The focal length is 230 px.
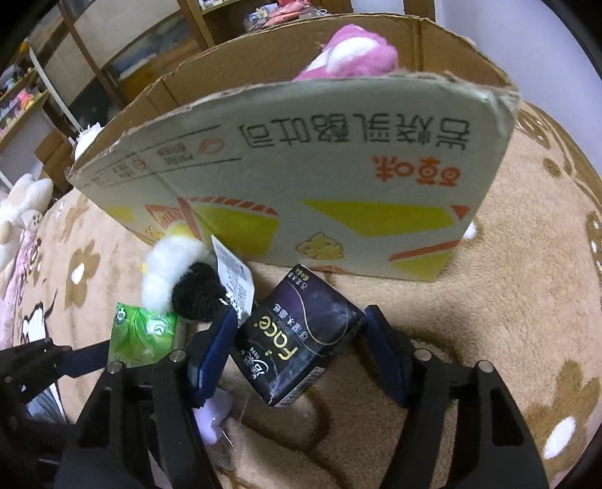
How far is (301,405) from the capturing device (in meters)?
0.103

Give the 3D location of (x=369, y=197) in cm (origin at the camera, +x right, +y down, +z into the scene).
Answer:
(2.1, -1.6, 6.7)

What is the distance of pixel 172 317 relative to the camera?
12.1cm

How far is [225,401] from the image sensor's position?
0.107 m

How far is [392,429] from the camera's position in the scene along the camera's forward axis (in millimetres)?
84

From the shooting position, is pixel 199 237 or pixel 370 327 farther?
pixel 199 237

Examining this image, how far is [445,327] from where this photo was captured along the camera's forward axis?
100 mm

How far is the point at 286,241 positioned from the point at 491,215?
13.9 centimetres

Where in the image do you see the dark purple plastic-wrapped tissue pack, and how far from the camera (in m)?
(297, 346), 0.097 m

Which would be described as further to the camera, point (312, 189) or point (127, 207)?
point (127, 207)

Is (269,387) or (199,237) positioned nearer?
(269,387)

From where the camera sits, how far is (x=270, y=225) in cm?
9.8

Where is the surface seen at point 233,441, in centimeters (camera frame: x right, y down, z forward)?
(-3.9, 11.3, 9.9)

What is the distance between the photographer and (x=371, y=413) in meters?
0.091

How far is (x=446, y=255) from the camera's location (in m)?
0.085

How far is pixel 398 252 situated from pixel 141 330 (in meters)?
0.149

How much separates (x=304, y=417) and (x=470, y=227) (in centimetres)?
14.9

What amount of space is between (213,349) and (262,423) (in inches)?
2.49
